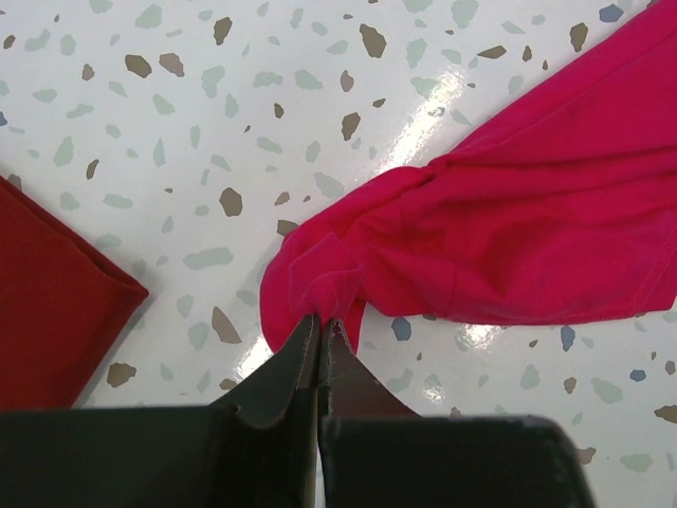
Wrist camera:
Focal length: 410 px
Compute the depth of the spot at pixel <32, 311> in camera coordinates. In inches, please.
9.4 inches

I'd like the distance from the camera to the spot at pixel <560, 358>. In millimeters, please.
256 millimeters

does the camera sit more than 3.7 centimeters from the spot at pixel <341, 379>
yes

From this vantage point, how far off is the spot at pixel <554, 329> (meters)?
0.257 meters

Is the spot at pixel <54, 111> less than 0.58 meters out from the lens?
yes

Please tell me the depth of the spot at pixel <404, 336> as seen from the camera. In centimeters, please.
25.9 centimeters

